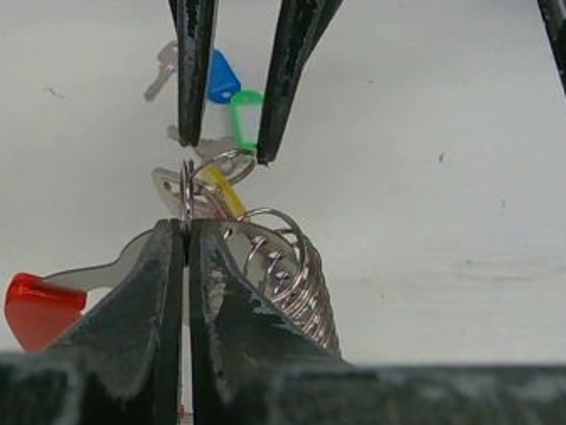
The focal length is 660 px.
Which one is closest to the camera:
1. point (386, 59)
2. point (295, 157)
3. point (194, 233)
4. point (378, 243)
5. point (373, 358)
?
point (194, 233)

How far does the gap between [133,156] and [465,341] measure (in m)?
0.200

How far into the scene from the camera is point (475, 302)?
0.319 meters

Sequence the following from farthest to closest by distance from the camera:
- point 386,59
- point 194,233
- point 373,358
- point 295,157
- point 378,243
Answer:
1. point 386,59
2. point 295,157
3. point 378,243
4. point 373,358
5. point 194,233

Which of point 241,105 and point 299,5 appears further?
point 241,105

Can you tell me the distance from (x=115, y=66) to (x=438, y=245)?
230 millimetres

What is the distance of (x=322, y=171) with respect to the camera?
1.189 ft

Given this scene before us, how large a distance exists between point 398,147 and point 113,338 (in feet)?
0.996

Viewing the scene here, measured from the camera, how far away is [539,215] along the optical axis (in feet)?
1.123

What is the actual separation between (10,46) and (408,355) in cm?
32.9

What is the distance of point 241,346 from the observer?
8.0 cm

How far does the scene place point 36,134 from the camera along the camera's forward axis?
0.389m

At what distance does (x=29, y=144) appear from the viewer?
38.5 cm

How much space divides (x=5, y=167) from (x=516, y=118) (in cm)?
29.4

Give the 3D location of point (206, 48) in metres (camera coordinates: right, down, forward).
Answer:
(-0.018, -0.038, 0.151)

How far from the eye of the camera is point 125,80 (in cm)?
40.9

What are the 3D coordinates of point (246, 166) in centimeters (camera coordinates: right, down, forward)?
(-2.1, -2.6, 36.5)

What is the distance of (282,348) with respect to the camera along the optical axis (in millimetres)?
80

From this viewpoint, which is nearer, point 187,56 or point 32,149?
point 187,56

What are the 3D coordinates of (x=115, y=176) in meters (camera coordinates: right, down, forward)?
(-0.096, -0.020, 0.368)

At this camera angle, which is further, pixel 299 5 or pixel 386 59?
pixel 386 59

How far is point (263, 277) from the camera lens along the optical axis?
156 millimetres

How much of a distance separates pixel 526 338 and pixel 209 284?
24.0cm
